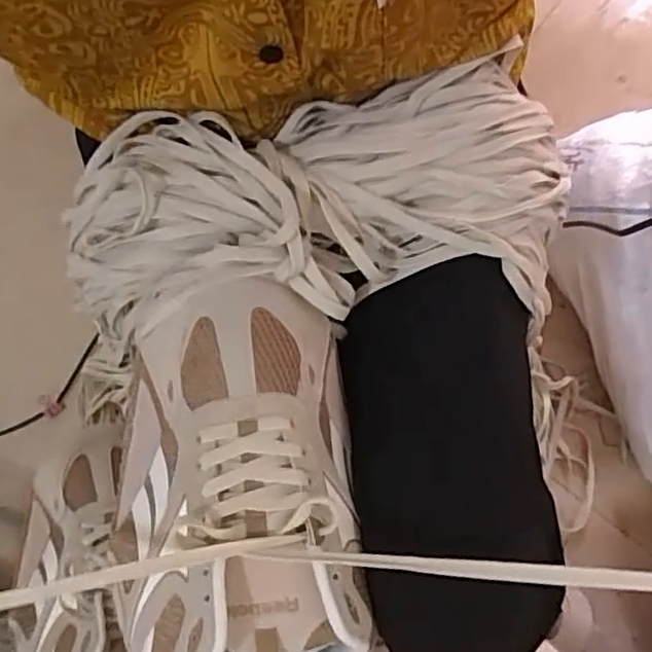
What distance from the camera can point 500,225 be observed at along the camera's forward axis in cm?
38.8

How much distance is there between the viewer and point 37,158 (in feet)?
3.080

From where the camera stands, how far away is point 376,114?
39.7 centimetres

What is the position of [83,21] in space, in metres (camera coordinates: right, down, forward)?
(-0.115, -0.145, 0.317)

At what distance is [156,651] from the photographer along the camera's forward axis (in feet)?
1.148

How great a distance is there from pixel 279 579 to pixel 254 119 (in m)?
0.263

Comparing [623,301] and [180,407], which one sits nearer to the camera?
[180,407]

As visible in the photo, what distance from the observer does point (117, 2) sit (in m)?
0.309

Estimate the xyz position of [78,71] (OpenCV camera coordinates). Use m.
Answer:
(-0.134, -0.138, 0.362)

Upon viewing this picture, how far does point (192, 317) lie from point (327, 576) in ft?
0.506

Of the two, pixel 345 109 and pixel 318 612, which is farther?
pixel 345 109

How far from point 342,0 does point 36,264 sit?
2.452 ft

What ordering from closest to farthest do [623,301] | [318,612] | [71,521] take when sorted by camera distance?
1. [318,612]
2. [71,521]
3. [623,301]

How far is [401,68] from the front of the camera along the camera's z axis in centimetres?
35.2

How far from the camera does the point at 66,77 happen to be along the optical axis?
1.208 feet

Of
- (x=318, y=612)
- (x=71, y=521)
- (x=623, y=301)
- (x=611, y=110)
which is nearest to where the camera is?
(x=318, y=612)

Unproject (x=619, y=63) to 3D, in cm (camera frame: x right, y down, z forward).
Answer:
(36.3, -32.5, 82.6)

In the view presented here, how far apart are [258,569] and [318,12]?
0.274 metres

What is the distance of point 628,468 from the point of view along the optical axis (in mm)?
735

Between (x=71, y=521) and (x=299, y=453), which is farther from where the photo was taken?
(x=71, y=521)

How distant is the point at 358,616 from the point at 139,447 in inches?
6.11

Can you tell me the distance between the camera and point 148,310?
39.2 centimetres

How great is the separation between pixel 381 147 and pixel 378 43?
0.076m
